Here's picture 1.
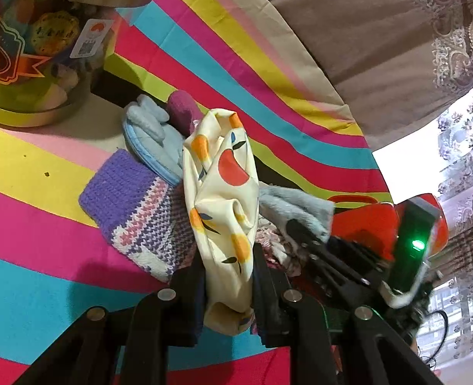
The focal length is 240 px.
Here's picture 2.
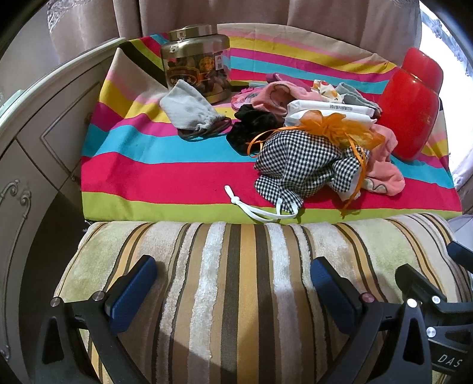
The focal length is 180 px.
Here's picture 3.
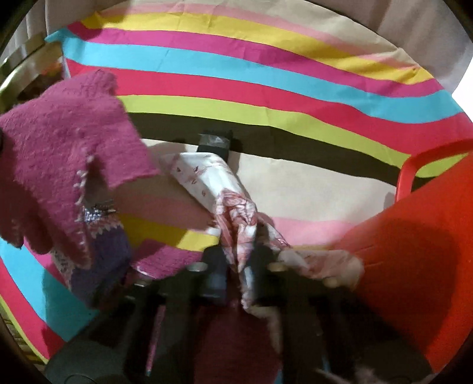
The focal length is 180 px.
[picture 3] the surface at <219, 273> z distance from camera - 0.077 m
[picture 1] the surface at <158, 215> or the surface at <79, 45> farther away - the surface at <158, 215>
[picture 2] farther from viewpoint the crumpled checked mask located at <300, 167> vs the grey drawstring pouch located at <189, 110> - the grey drawstring pouch
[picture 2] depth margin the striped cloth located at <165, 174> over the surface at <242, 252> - 0.115 m
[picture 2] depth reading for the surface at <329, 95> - 0.258 m
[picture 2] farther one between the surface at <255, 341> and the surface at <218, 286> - the surface at <218, 286>
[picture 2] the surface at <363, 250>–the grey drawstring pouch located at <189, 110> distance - 0.297 m
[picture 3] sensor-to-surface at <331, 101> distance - 0.258 m
